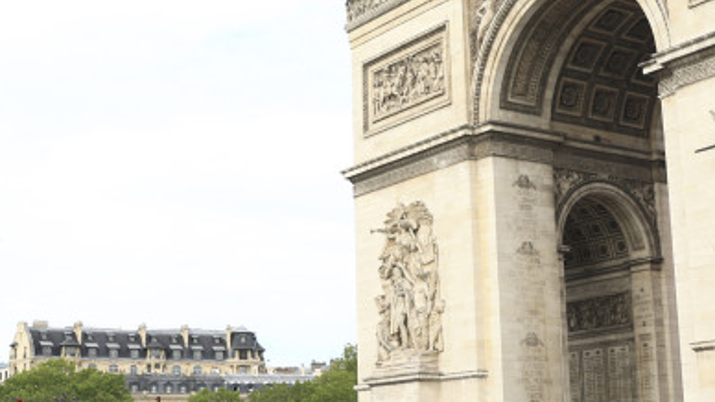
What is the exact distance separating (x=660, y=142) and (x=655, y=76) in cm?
806

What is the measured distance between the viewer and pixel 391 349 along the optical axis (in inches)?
1246

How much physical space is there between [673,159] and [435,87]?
25.6 feet

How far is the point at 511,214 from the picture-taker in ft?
97.7

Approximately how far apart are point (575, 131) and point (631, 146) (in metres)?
2.08

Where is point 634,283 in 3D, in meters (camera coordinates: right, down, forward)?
(6.89, 2.03, 33.18)

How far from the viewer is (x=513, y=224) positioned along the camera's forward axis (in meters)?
29.7

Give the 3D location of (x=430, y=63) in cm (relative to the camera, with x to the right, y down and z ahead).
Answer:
(175, -329, 3196)

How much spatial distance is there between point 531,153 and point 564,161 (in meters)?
1.42

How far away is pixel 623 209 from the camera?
32.9 m

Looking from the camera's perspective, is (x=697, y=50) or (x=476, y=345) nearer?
(x=697, y=50)

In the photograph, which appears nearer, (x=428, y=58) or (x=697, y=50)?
(x=697, y=50)

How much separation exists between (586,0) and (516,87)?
8.30ft

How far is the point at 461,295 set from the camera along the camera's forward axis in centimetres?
2983

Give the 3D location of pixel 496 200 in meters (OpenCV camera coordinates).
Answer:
(3.08, -0.02, 29.59)

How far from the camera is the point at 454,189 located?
99.7ft

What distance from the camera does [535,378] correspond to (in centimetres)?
2940

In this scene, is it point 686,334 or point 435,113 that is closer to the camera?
point 686,334

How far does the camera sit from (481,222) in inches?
1176

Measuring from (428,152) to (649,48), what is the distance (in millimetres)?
6155

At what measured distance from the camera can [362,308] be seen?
3307 centimetres
